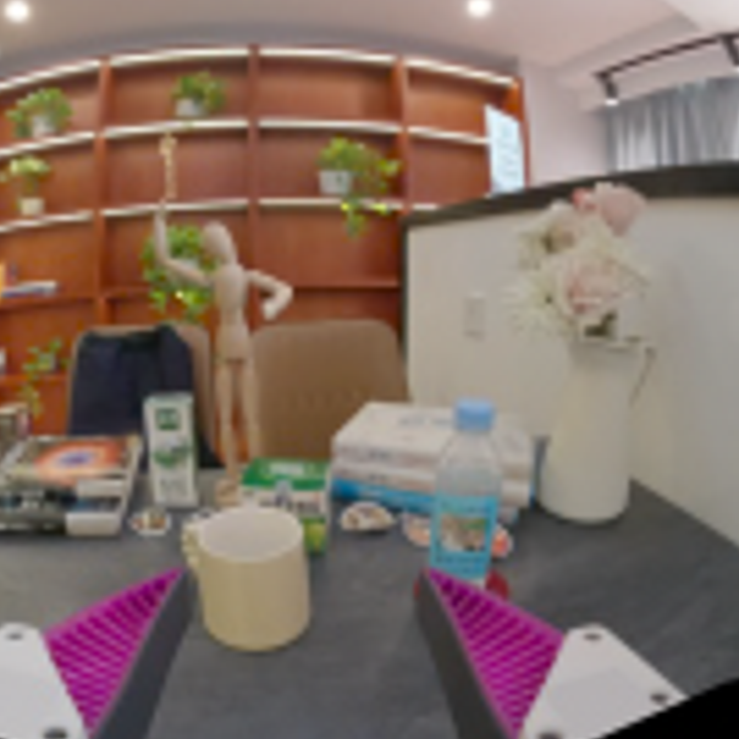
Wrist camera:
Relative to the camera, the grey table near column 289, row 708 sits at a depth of 10.2in.
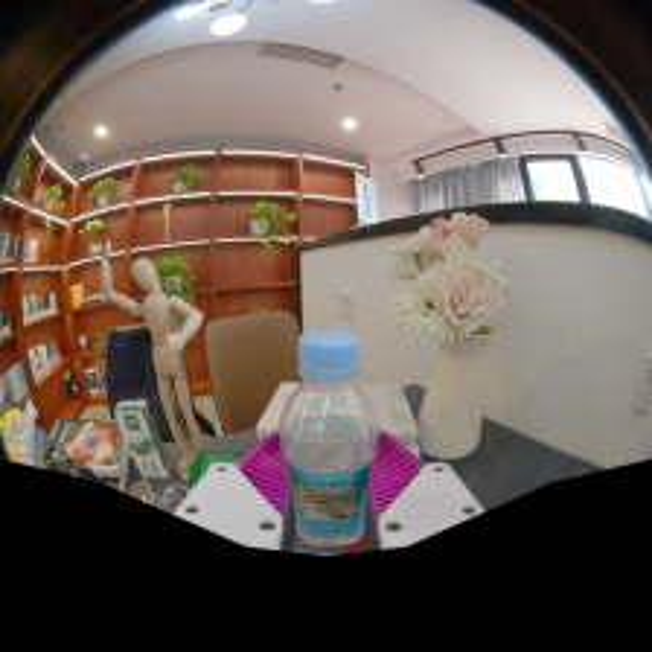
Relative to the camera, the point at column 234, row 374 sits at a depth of 35.5in.
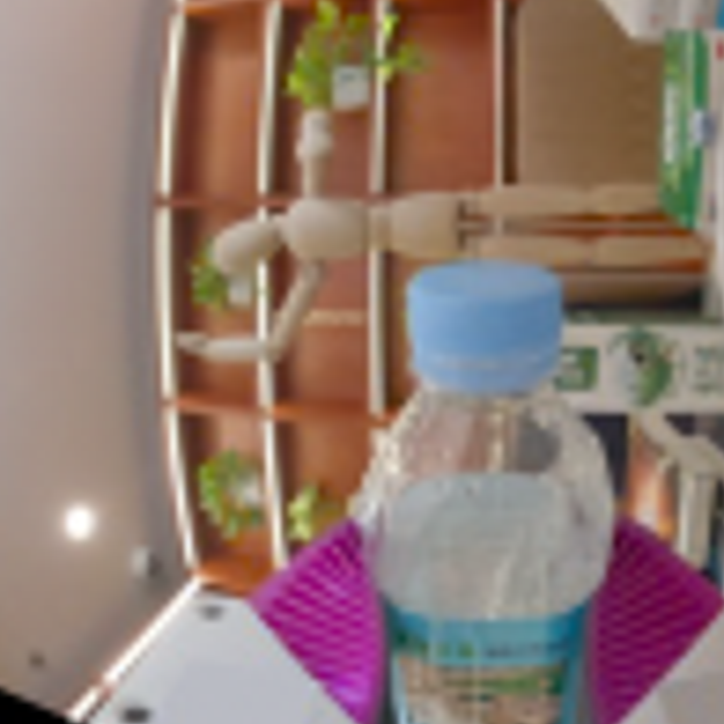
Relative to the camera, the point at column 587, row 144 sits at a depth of 34.6in.
